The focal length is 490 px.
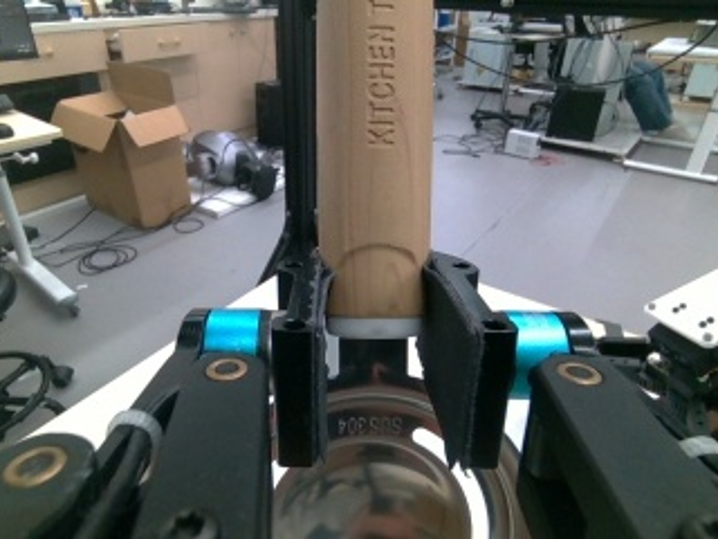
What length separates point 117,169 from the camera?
2129 mm

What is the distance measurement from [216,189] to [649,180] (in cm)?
261.4

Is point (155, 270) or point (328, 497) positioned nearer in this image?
point (328, 497)

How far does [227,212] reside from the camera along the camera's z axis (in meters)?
2.42

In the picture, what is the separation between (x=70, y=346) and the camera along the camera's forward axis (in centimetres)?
149.7

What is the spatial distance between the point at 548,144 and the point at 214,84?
2.41m

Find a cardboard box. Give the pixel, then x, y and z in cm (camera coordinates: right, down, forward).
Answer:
(129, 140), at (-98.4, -55.2, 201.3)

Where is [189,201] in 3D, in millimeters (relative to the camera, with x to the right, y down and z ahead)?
(-854, -344, 2397)

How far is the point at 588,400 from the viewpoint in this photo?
2.55 inches

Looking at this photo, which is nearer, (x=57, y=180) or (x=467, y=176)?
(x=57, y=180)

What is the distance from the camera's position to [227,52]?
9.985 ft

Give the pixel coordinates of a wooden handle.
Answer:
[373,158]

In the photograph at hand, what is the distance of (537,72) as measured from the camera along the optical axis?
4.10 m

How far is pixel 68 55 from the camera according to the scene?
2.25 metres

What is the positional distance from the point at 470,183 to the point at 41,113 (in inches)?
91.54

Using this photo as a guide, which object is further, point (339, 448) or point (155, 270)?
point (155, 270)

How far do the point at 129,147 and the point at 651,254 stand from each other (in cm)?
234.2

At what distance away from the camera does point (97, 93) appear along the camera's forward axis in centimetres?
231.2

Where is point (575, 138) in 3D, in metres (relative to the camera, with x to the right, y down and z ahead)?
(1.555, -0.947, 3.616)
